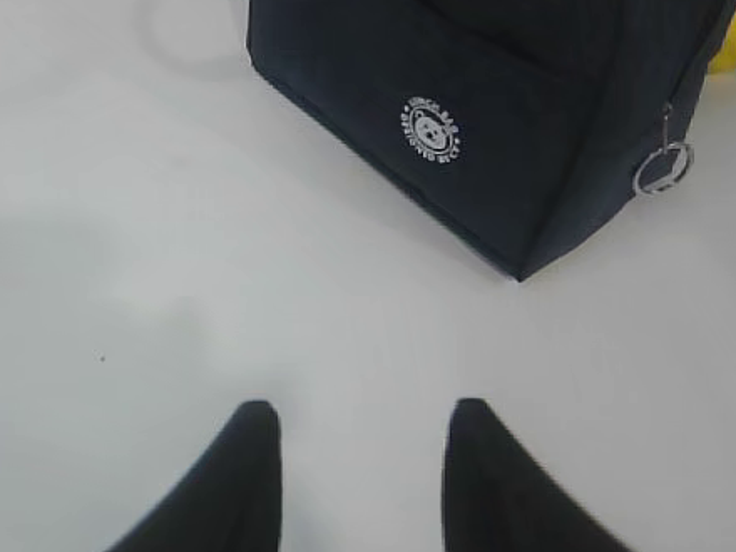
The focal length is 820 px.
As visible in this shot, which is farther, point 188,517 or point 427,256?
point 427,256

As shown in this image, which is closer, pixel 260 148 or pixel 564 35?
pixel 564 35

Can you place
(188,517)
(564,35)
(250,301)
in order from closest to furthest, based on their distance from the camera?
(188,517) < (564,35) < (250,301)

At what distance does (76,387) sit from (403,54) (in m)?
0.204

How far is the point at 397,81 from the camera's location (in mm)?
365

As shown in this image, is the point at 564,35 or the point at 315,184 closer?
the point at 564,35

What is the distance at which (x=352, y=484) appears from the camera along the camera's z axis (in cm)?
34.5

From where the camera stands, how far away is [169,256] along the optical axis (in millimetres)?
401

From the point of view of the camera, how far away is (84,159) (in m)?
0.431

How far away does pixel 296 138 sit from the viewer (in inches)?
17.47

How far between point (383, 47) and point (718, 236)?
0.195 meters

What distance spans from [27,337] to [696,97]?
31.9 centimetres

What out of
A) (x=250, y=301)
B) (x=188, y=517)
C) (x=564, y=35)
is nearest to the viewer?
(x=188, y=517)

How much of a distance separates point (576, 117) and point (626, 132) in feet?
0.077

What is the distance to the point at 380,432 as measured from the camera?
0.357m

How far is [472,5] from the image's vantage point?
309 mm

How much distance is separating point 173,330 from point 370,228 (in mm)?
109

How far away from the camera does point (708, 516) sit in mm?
344

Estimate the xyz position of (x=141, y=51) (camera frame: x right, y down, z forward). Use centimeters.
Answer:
(-13.3, -13.2, 47.6)

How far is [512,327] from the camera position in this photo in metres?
0.386

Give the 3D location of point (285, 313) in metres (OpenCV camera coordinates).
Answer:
(-0.039, 0.018, 0.386)

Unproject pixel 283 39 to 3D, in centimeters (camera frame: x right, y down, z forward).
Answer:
(-4.4, -12.2, 42.0)

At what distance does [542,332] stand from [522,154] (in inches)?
3.54
